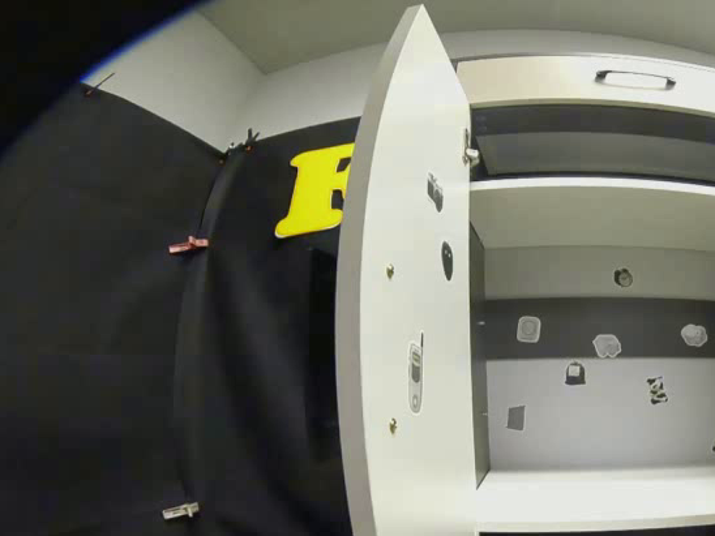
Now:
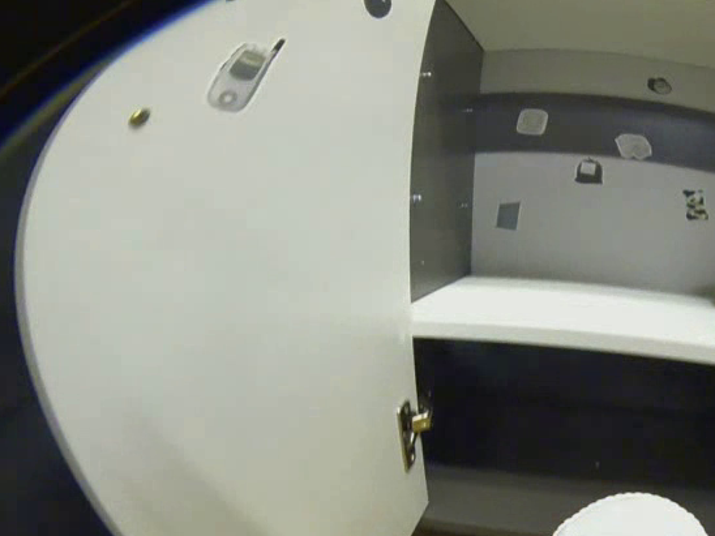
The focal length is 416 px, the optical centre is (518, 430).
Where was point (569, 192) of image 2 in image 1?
[561, 393]
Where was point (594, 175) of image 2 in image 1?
[579, 376]
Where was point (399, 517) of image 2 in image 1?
out of view
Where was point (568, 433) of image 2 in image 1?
out of view
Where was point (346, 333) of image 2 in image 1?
[452, 531]
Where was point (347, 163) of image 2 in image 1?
[448, 422]
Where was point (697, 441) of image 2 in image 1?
out of view
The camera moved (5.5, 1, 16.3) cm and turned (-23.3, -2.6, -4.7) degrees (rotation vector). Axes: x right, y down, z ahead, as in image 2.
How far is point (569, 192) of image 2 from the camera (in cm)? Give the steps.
Match in image 1: (561, 393)
Lens distortion: too large to triangulate
Depth ≈ 44.7 cm
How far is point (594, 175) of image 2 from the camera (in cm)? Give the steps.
Match in image 1: (579, 376)
Lens distortion: too large to triangulate
Depth ≈ 42.9 cm
